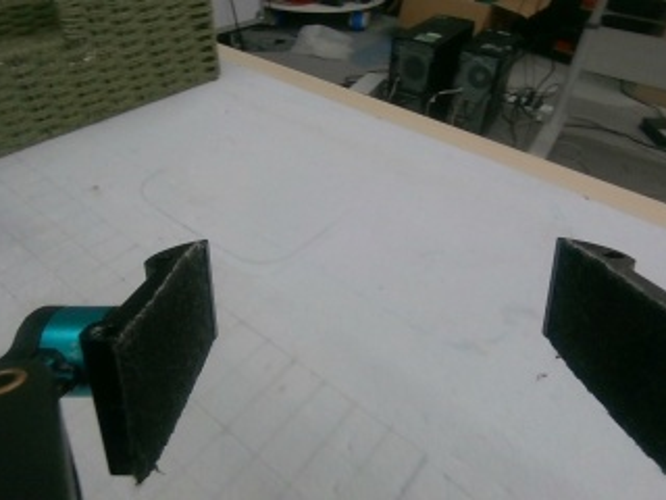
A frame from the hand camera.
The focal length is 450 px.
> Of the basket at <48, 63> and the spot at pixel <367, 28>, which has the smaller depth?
the basket at <48, 63>
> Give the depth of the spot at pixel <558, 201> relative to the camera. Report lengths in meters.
approximately 0.354 meters
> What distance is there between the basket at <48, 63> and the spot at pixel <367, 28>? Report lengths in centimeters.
approximately 278.9 centimeters
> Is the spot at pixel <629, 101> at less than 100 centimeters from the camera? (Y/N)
N
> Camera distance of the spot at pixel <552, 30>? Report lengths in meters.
approximately 2.436 meters
